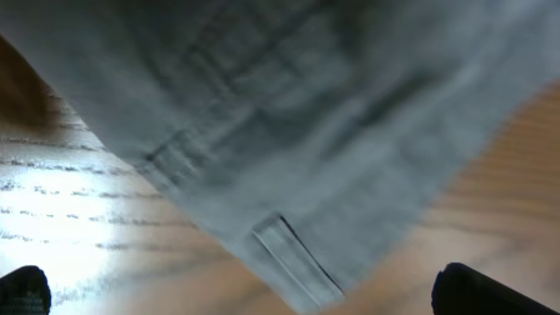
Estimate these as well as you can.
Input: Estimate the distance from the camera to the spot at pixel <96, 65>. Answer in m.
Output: 0.111 meters.
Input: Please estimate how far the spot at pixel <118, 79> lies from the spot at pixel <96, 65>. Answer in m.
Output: 0.007 meters.
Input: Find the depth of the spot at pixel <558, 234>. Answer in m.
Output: 0.265 meters.
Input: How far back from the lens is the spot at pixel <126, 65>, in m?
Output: 0.112 meters.
